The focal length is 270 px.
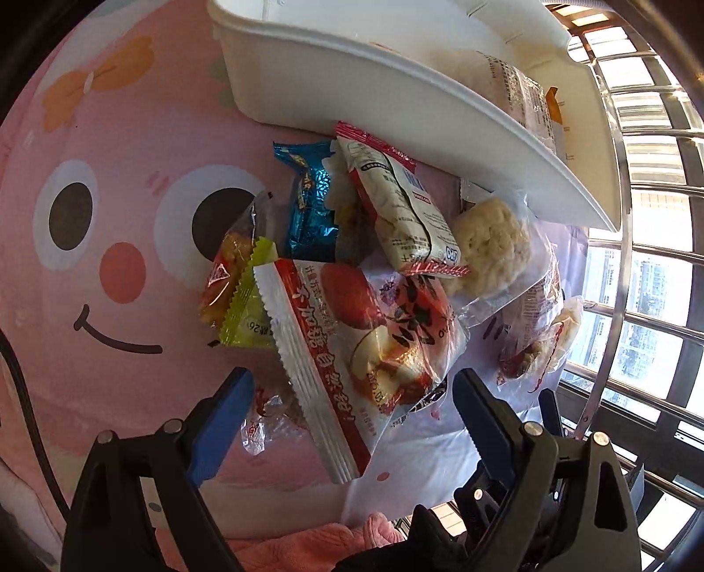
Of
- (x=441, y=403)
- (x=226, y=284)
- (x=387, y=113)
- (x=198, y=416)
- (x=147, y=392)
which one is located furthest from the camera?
(x=441, y=403)

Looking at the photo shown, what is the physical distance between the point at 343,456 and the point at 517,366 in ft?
0.613

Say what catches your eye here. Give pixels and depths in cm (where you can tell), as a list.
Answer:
- pale puffed rice cake [489, 242]: 16.7 cm
- orange-tinted clear wrapper [225, 269]

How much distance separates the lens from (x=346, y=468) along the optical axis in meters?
0.100

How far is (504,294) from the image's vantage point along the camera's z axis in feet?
0.604

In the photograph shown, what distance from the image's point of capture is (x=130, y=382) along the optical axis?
144 mm

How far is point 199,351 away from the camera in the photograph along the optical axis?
158 mm

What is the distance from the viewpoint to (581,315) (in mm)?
226

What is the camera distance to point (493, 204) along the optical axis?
0.162 metres

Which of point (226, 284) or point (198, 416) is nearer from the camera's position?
point (198, 416)

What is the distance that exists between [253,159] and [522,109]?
21.2 cm

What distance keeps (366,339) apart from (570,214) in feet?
0.671

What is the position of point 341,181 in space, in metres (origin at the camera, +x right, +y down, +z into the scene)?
(-0.005, -0.062, 0.137)

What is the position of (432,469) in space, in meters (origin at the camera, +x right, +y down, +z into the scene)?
(0.096, 0.201, 0.262)

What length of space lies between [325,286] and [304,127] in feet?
0.317

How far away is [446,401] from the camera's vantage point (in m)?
0.238

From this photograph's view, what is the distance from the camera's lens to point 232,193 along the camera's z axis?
0.481ft

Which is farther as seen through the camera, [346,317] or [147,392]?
[147,392]
